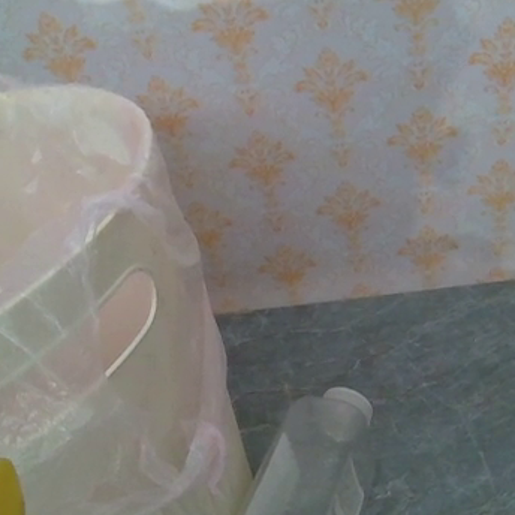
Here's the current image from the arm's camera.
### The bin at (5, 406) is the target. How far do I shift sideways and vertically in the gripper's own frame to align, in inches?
The gripper should go 4.0 inches to the left and 2.2 inches down.

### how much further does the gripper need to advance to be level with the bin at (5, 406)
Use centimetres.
The bin at (5, 406) is 8.6 centimetres ahead.

